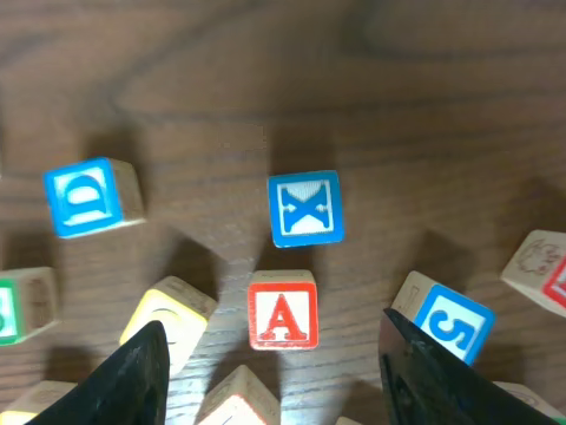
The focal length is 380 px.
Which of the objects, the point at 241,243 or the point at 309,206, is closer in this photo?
the point at 309,206

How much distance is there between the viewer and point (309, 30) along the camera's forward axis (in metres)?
0.194

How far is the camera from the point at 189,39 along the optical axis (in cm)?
19.4

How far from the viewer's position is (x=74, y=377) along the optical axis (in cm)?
19.7

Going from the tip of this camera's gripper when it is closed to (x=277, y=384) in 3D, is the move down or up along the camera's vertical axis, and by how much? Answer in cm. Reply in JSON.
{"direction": "down", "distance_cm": 5.4}

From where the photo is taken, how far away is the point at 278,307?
16.5 centimetres

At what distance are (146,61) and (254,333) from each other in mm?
146

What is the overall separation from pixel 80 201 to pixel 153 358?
0.108 meters

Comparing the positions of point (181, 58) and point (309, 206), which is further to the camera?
point (181, 58)

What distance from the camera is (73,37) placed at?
0.634 ft

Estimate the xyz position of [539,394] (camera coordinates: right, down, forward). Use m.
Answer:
(0.129, 0.092, 0.199)

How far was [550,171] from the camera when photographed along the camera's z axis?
196mm

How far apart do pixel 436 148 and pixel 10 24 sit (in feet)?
0.760

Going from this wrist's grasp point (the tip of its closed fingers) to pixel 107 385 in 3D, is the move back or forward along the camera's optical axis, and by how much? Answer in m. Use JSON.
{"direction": "back", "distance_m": 0.030}

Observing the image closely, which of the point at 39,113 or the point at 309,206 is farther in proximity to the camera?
the point at 39,113

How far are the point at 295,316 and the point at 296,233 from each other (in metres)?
0.036

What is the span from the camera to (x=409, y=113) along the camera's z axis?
19.5cm

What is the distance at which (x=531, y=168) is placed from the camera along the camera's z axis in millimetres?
196

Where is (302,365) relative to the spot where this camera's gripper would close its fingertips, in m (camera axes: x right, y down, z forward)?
(0.015, 0.044, 0.102)

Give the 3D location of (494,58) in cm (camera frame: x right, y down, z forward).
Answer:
(10.6, -7.7, 19.5)

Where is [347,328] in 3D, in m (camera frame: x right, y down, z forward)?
(0.032, 0.059, 0.197)

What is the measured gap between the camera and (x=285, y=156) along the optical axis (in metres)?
0.195

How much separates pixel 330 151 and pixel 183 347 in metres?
0.116

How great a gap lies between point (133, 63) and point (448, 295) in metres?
0.188

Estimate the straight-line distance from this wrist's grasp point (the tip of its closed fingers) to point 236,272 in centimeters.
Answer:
10.3
